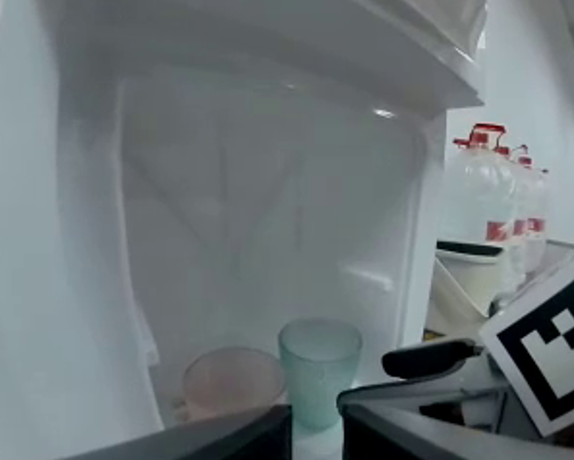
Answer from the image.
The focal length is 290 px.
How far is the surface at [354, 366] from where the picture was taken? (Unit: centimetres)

I'd estimate 23.4 centimetres.

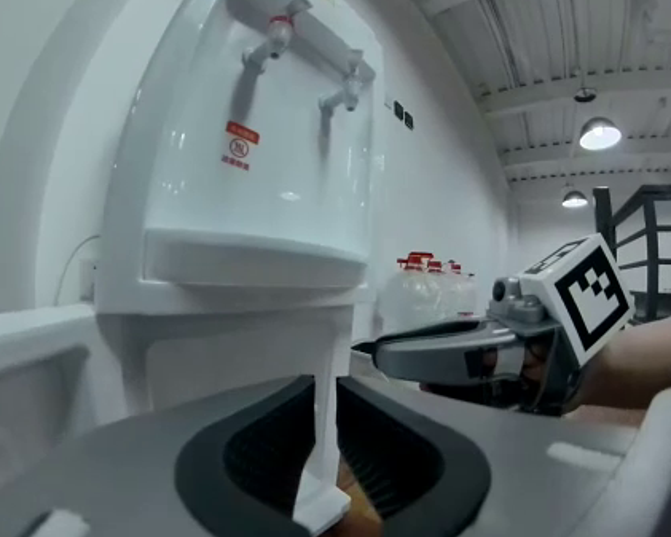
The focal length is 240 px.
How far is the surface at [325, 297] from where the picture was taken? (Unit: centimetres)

I'd estimate 24.9 centimetres.

